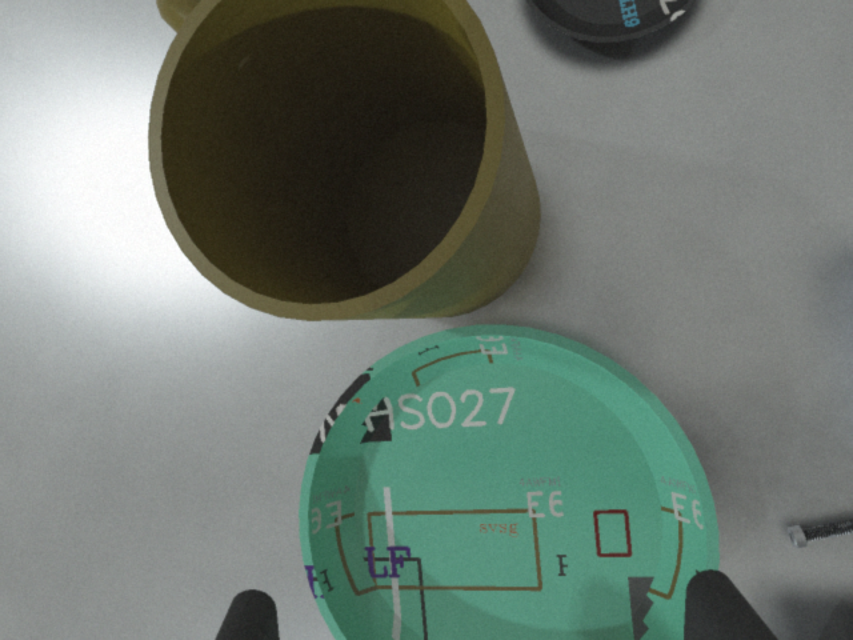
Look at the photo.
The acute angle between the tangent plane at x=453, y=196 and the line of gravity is 90 deg.
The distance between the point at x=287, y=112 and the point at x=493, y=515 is 13.6 centimeters.
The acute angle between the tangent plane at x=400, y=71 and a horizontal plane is 90 deg.
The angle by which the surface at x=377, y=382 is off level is 66 deg.
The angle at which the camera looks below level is 77 deg.
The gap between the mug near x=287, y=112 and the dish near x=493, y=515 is 0.4 centimeters.
